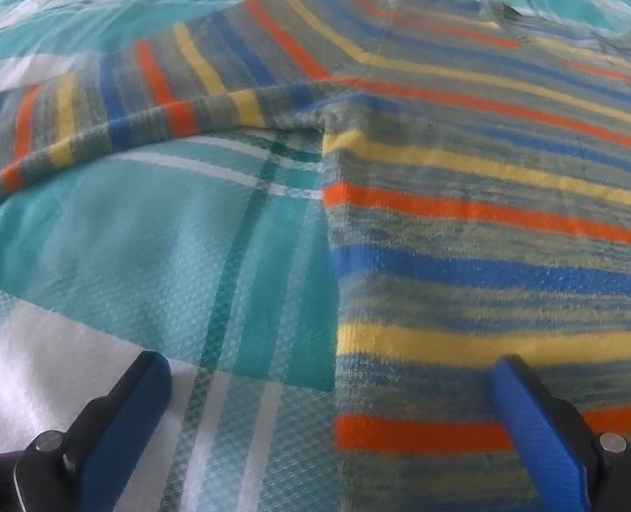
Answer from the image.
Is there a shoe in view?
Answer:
No, there isn't.
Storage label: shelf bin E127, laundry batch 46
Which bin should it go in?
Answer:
It should go in bin E127.
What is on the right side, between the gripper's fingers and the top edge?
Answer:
It is a knitted top with colorful stripes.
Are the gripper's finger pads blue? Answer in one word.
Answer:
Yes
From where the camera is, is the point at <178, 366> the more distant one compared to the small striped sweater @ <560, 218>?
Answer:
No
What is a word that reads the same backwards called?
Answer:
It is called a palindrome.
